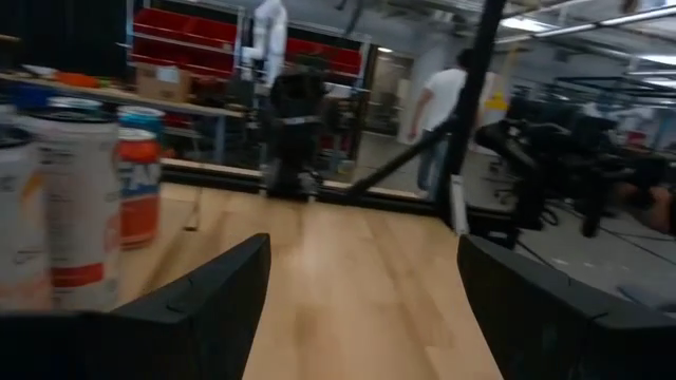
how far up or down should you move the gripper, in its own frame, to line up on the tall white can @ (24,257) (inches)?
The gripper should go 1.4 inches down.
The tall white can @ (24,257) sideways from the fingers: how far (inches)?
Probably 6.8 inches to the left.
